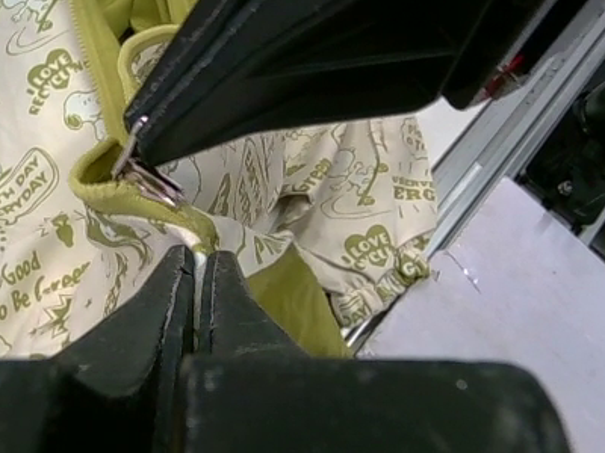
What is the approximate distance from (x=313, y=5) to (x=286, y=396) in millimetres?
99

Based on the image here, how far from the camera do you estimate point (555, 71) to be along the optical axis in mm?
565

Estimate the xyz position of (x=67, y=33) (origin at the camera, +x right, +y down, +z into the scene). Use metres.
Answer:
(-0.168, -0.138, 0.402)

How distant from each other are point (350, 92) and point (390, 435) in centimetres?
13.3

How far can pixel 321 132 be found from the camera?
0.460 metres

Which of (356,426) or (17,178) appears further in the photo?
(17,178)

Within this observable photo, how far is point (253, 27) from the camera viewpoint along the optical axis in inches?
4.88

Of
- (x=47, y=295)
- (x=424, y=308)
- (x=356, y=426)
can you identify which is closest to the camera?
(x=356, y=426)

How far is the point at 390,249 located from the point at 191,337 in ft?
1.100

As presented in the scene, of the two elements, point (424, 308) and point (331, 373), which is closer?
point (331, 373)

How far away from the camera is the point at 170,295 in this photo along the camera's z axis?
0.359ft

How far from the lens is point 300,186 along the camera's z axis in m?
0.415

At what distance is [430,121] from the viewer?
0.511 m

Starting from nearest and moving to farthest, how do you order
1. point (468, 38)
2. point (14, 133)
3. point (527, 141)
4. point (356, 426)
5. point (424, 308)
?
point (356, 426)
point (468, 38)
point (14, 133)
point (424, 308)
point (527, 141)

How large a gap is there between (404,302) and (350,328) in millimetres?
47

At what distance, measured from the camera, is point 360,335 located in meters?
0.435

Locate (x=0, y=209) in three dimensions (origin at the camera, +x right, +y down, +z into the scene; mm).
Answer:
(-202, -11, 376)

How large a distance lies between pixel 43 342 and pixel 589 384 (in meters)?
0.393

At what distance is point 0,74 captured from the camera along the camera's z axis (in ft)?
1.329

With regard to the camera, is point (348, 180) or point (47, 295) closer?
point (47, 295)

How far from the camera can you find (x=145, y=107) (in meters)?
0.140

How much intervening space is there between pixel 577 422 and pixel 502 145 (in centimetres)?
22.0

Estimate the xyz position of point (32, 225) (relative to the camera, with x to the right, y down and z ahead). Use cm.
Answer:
(-17.7, 0.0, 37.1)
